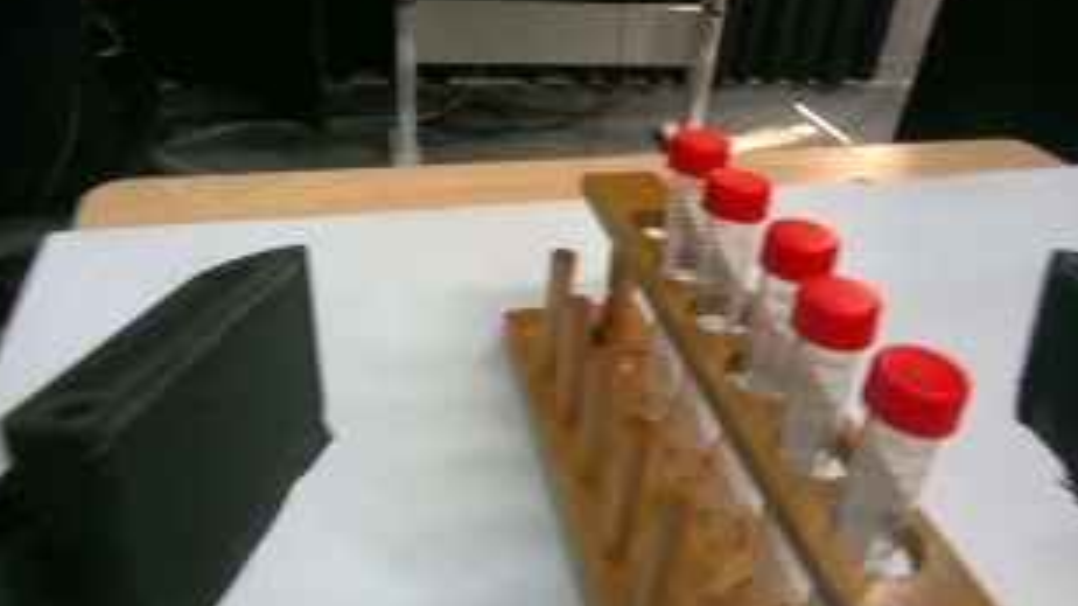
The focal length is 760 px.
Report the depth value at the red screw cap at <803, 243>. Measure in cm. 20.5 cm
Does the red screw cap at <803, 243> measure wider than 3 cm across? no
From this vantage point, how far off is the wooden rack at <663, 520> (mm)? 207 mm
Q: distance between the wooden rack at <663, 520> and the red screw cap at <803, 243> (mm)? 84 mm
